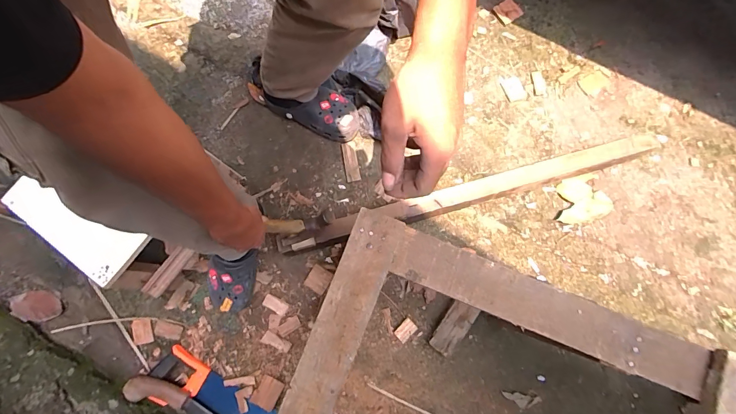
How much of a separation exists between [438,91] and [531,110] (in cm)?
72.8

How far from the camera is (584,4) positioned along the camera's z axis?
95.9 cm

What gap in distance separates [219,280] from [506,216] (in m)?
0.673

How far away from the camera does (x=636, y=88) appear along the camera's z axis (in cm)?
90.0

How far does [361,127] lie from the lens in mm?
884

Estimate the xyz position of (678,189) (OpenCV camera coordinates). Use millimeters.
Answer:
(746, -42, 854)

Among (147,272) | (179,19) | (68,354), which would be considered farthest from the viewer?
(179,19)

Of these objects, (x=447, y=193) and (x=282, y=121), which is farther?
(x=282, y=121)

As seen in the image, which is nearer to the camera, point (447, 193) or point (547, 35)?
point (447, 193)

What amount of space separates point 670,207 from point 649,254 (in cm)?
12.7

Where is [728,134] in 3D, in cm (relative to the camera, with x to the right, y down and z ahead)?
(87.8, -17.5, 86.4)

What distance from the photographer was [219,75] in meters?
0.939

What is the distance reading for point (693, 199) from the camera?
2.792 ft

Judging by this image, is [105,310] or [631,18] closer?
[105,310]

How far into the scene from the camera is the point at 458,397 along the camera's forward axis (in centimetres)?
78.1

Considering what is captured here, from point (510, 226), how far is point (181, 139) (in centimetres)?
74.6

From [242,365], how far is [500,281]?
2.095 ft

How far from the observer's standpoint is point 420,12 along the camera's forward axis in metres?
0.266

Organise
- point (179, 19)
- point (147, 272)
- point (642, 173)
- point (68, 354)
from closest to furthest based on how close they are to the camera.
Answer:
point (147, 272), point (68, 354), point (642, 173), point (179, 19)

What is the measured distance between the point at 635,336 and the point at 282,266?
0.669m

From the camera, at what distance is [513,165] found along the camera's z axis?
0.872m

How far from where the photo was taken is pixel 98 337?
0.819 m

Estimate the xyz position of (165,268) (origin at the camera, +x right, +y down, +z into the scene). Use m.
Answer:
(-0.421, 0.129, 0.740)
